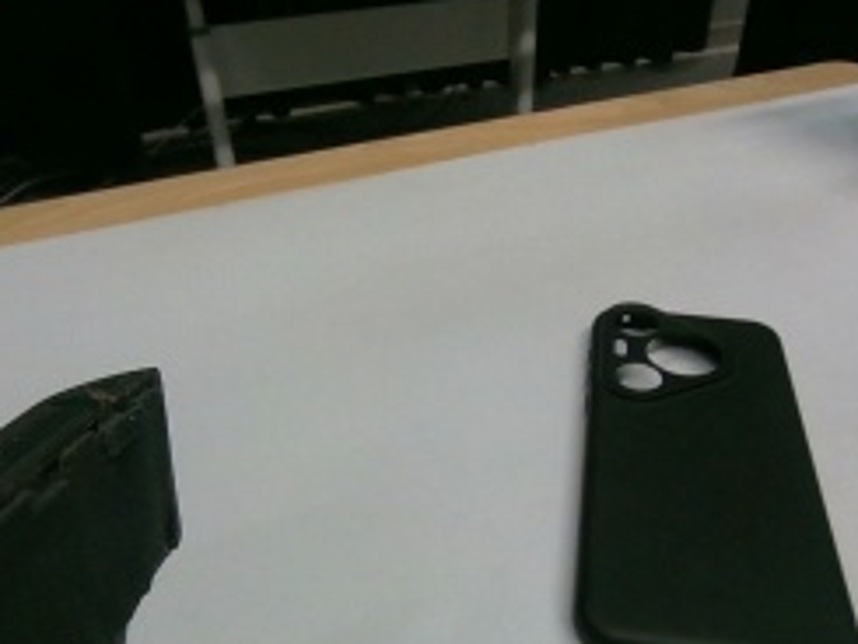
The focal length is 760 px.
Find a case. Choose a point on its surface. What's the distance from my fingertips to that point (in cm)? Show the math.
Where the fingertips would meet: at (541, 425), depth ~ 11.4 cm
Case: at (705, 491), depth ~ 24.4 cm
Forward = object depth - fingertip depth = 24.4 - 11.4 = 13.0 cm
Right of the fingertips ~ 6.4 cm
Down from the fingertips ~ 3.0 cm
Total distance = sqrt(forward**2 + right**2 + down**2) = sqrt(13.0**2 + 6.4**2 + 3.0**2) = 14.8 cm
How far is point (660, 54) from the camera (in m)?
2.58
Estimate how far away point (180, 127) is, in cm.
183.5
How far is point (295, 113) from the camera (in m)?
2.16
